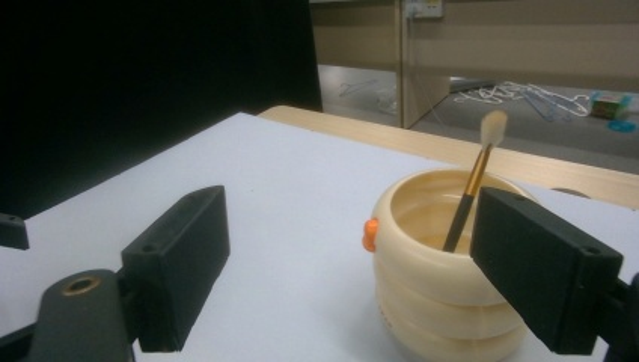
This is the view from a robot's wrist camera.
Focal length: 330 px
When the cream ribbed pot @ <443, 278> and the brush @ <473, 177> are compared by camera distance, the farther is the brush.
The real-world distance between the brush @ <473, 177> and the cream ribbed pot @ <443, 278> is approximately 79 millimeters.
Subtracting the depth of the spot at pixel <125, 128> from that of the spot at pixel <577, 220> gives -820 millimeters.
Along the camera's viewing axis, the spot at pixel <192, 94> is 1276 millimeters out.
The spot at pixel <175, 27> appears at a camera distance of 1165 millimeters.
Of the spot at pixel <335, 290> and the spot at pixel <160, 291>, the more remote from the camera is the spot at pixel <335, 290>.
